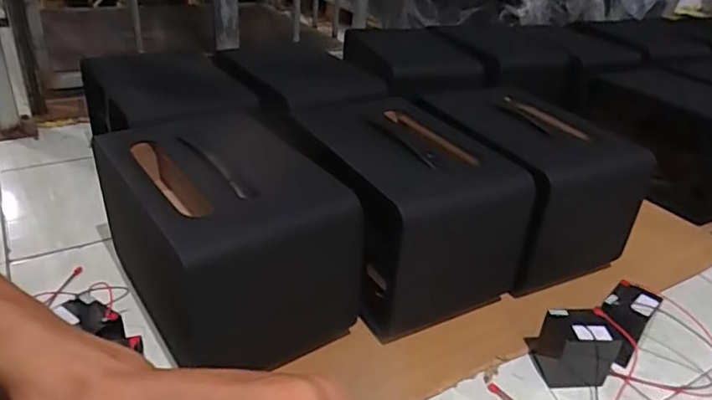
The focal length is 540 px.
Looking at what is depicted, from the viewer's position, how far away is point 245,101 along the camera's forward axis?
1.143 meters

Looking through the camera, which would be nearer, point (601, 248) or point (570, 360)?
point (570, 360)

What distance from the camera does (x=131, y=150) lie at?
0.857 metres

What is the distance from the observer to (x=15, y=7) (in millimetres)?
1480

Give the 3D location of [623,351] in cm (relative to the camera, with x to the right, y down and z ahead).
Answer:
(41.9, 23.8, 84.9)

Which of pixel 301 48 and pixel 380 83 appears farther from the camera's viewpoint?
pixel 301 48

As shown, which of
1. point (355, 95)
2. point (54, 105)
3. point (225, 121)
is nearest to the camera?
point (225, 121)

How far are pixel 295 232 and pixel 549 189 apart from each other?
438mm

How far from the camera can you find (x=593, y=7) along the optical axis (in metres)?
2.020

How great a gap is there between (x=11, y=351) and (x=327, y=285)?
0.630 meters

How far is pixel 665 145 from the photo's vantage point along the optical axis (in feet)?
4.243

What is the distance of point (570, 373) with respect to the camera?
0.822m

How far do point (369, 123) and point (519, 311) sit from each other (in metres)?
0.444

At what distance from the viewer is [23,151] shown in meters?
1.323

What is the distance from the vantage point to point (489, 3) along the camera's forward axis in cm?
195.9

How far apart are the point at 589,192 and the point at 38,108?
4.737ft

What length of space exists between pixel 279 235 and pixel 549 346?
1.542 ft

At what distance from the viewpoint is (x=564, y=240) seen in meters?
0.983

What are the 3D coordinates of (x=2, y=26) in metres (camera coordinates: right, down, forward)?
(-1.283, -0.632, 1.973)

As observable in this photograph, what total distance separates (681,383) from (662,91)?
2.687 feet

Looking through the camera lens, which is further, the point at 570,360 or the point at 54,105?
the point at 54,105

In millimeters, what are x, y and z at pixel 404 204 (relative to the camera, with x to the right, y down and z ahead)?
(72, 7, 815)

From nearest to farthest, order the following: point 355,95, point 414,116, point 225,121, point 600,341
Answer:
1. point 600,341
2. point 225,121
3. point 414,116
4. point 355,95
